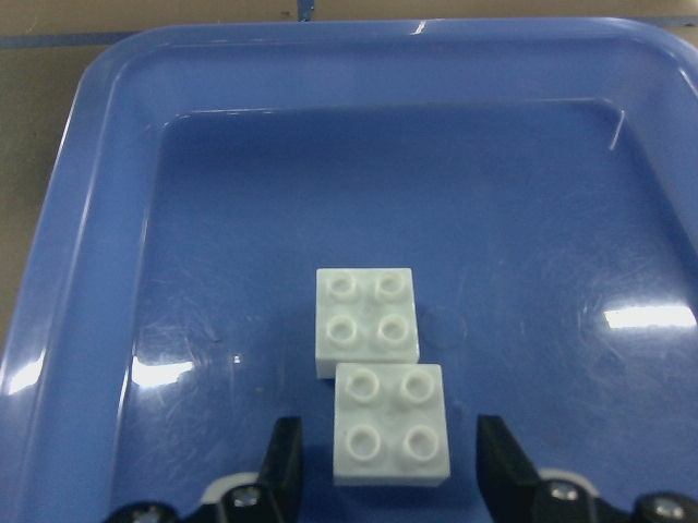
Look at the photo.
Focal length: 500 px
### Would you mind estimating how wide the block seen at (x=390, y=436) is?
3.1 cm

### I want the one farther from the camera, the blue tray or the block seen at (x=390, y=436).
The blue tray

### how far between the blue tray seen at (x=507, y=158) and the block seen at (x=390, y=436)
13.9 cm

